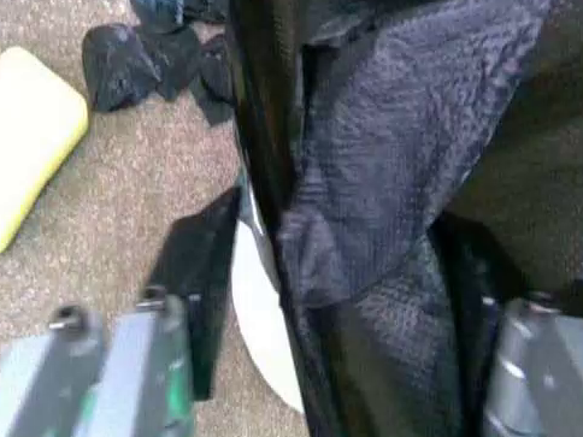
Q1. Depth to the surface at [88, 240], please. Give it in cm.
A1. 30.9 cm.

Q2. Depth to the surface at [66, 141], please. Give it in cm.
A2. 29.6 cm.

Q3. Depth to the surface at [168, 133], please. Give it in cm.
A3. 34.8 cm.

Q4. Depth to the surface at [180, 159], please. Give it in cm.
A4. 34.7 cm.

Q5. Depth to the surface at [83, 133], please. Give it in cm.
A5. 31.1 cm.

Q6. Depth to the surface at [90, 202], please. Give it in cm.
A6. 31.5 cm.

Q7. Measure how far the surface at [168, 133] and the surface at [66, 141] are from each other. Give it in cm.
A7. 8.2 cm.

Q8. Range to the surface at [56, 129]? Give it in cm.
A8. 29.1 cm.

